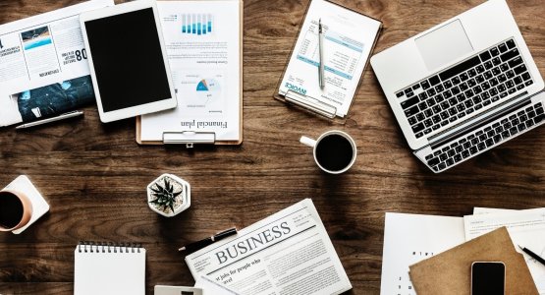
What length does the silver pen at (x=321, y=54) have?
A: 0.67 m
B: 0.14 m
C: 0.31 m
B: 0.14 m
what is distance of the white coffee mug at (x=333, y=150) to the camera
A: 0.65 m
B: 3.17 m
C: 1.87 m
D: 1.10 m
C: 1.87 m
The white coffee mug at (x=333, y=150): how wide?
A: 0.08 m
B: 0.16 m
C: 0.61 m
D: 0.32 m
A: 0.08 m
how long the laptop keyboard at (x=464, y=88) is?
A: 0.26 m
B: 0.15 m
A: 0.26 m
